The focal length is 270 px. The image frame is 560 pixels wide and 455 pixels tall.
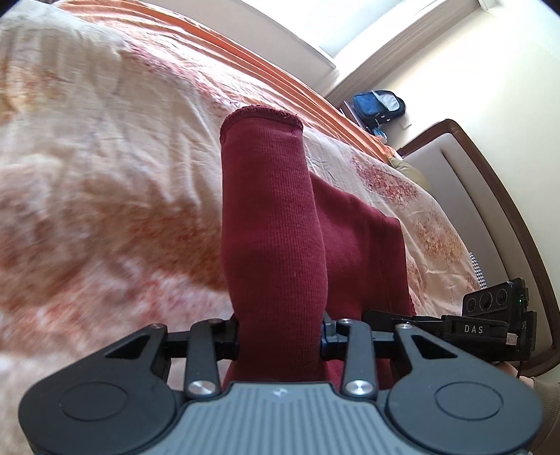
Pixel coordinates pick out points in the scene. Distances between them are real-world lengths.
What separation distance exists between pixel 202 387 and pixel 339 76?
9.482 feet

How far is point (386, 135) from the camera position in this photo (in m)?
2.199

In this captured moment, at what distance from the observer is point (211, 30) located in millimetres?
916

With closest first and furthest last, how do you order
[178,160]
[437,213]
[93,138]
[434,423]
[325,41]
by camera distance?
1. [434,423]
2. [93,138]
3. [178,160]
4. [437,213]
5. [325,41]

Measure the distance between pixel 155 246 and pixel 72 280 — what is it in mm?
82

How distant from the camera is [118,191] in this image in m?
0.205

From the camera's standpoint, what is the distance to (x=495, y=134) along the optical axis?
54.89 inches

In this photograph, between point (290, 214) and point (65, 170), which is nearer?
point (290, 214)

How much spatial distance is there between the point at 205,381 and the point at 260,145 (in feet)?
0.373

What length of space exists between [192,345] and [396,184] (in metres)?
0.746

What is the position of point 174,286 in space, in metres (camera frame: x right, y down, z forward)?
(-0.093, 0.051, 0.218)

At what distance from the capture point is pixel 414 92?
204.0 cm

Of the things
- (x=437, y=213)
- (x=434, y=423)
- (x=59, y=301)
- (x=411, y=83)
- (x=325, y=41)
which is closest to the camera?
(x=434, y=423)

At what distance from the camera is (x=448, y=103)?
68.85 inches

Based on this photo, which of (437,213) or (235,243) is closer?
(235,243)

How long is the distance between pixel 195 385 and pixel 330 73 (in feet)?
9.692

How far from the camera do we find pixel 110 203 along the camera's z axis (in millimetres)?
197

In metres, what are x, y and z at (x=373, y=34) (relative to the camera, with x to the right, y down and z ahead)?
(0.990, -2.085, 2.189)

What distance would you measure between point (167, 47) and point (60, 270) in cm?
77.9

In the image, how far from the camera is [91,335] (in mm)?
147

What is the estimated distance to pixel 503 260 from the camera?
44.36 inches

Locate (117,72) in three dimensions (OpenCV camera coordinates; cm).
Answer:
(-20.0, -19.7, 24.6)

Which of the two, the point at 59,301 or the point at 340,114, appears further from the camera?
the point at 340,114
